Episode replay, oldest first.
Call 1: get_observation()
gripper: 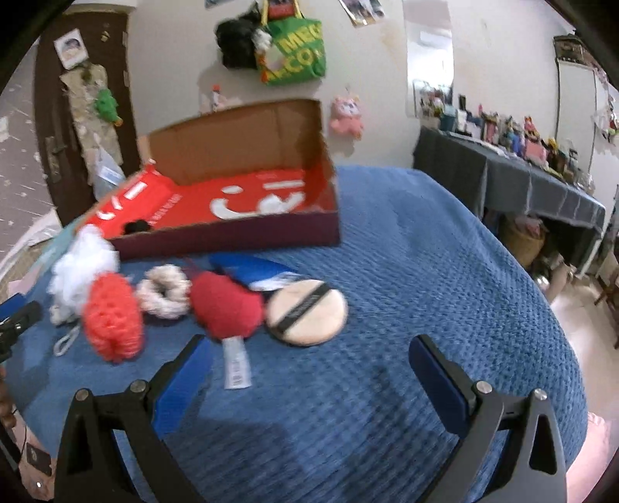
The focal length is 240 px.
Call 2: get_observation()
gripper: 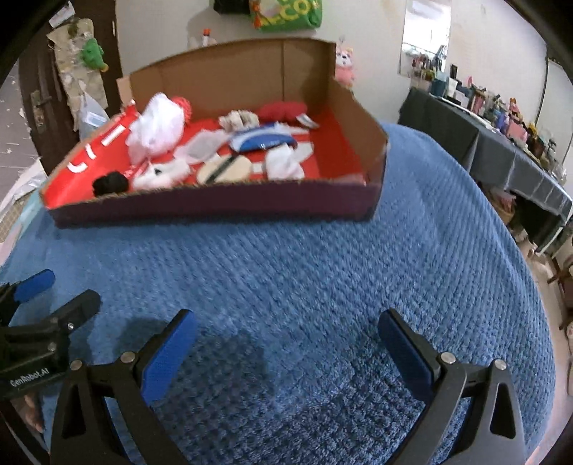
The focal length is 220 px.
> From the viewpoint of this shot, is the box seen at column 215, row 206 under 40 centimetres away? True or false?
true
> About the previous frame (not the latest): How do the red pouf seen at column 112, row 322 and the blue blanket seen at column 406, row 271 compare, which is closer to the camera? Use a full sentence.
Looking at the red pouf seen at column 112, row 322 and the blue blanket seen at column 406, row 271, the camera sits closer to the red pouf.
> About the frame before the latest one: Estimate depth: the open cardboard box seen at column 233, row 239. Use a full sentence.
From where the picture was taken, the open cardboard box seen at column 233, row 239 is about 21.3 centimetres away.
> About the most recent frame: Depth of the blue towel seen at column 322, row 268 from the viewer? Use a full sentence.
Relative to the camera, the blue towel seen at column 322, row 268 sits at a depth of 13.6 centimetres.
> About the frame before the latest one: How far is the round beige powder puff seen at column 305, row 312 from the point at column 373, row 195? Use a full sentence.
From the round beige powder puff seen at column 305, row 312 to the point at column 373, row 195 it is 23.2 centimetres.
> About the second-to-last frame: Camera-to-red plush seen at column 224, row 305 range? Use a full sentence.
From the lens, the red plush seen at column 224, row 305 is about 14.5 centimetres away.
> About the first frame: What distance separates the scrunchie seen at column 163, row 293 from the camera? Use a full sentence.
The camera sees the scrunchie seen at column 163, row 293 at a depth of 16.3 centimetres.
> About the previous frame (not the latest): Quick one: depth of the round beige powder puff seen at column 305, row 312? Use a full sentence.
Relative to the camera, the round beige powder puff seen at column 305, row 312 sits at a depth of 15.3 centimetres.
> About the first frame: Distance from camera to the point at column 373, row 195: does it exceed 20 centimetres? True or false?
true
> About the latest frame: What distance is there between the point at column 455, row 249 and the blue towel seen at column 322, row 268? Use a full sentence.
The Euclidean distance from the point at column 455, row 249 to the blue towel seen at column 322, row 268 measures 11.9 centimetres.
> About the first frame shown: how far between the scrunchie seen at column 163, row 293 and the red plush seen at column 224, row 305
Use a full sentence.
The 3D distance between the scrunchie seen at column 163, row 293 and the red plush seen at column 224, row 305 comes to 6.5 centimetres.
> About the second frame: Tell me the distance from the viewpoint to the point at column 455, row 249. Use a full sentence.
The depth of the point at column 455, row 249 is 14.4 centimetres.
